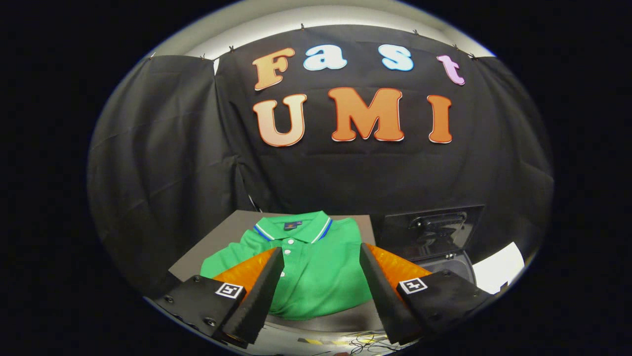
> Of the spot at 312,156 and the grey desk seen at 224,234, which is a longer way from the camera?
It would be the spot at 312,156.
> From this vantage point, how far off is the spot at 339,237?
12.1 inches from the camera.
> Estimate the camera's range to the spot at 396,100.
About 26.9 inches.
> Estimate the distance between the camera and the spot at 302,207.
The spot at 302,207 sits about 44.3 inches away.
